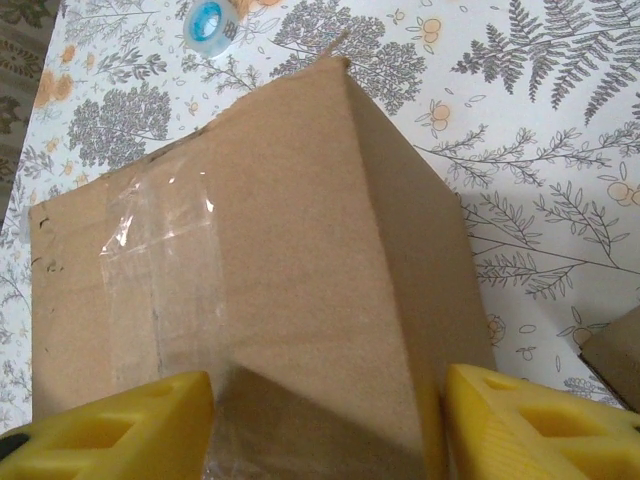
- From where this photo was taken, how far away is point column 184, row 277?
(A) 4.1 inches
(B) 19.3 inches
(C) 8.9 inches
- A
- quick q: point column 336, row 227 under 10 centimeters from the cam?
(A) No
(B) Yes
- B
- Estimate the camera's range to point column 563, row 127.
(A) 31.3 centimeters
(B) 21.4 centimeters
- B
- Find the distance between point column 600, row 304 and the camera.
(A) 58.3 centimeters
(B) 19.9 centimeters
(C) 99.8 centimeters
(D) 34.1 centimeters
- B
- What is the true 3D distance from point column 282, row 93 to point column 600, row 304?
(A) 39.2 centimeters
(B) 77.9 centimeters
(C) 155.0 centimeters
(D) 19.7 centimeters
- D
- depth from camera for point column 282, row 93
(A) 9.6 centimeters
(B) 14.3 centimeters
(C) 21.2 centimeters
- A
